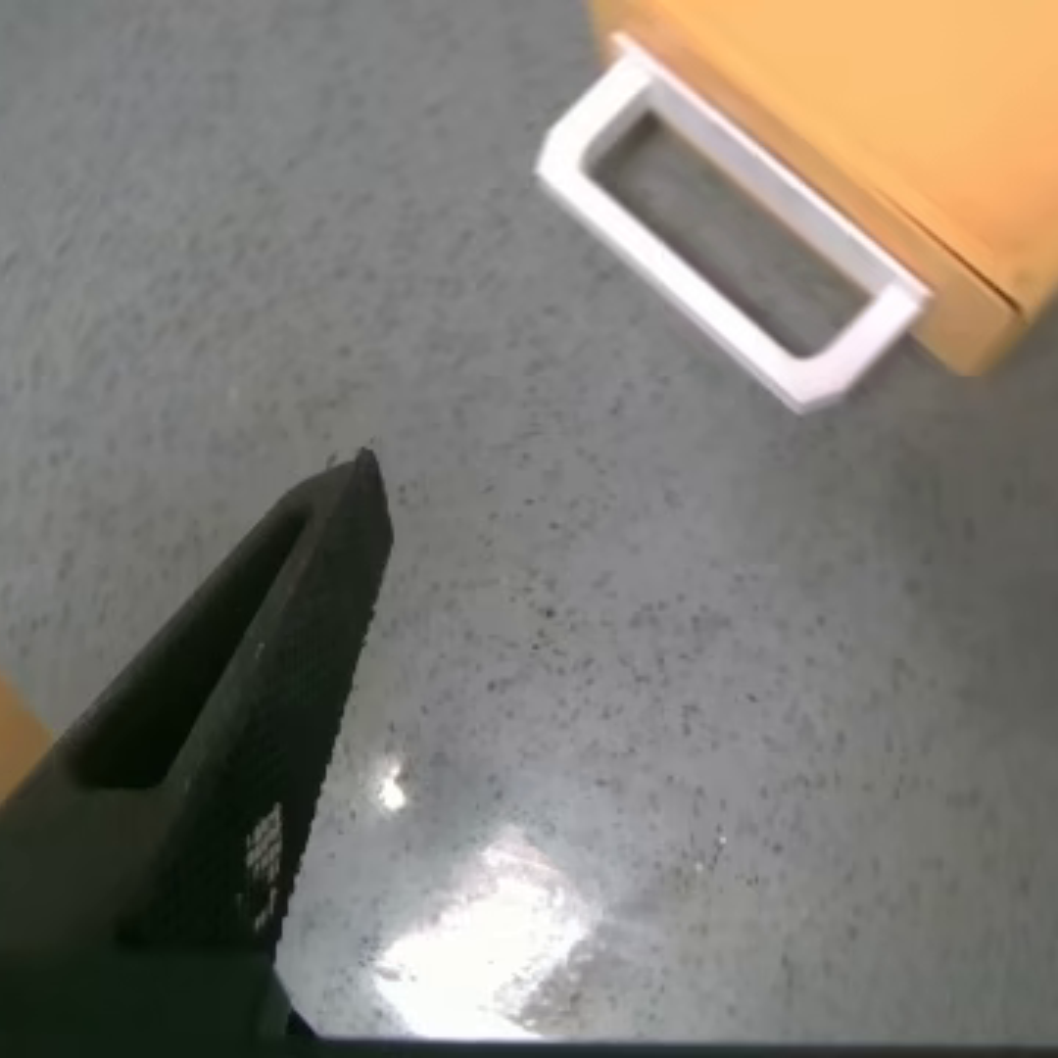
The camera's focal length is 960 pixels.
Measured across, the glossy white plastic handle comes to 61 millimetres.
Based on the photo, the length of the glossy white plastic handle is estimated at 147 millimetres.
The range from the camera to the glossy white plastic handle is 334 millimetres.
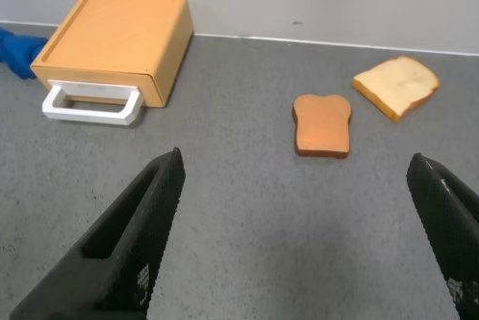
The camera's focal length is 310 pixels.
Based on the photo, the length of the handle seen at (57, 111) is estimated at 152 millimetres.
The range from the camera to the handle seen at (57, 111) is 481 millimetres.
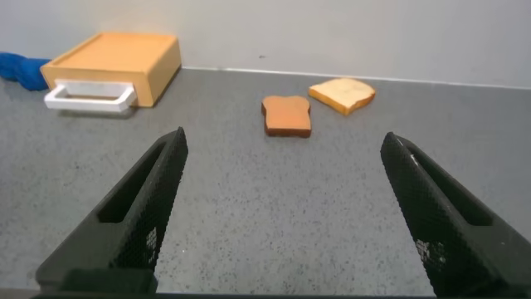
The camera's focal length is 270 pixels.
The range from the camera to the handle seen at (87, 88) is 512 millimetres.
